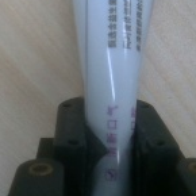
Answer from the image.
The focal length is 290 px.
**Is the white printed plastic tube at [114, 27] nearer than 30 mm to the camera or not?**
no

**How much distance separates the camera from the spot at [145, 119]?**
89 mm

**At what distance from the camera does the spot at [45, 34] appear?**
131 mm

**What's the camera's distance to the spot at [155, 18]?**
134 mm

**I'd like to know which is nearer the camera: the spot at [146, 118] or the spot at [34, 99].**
the spot at [146, 118]

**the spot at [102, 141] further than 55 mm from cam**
yes

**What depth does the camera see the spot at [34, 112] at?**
137 mm

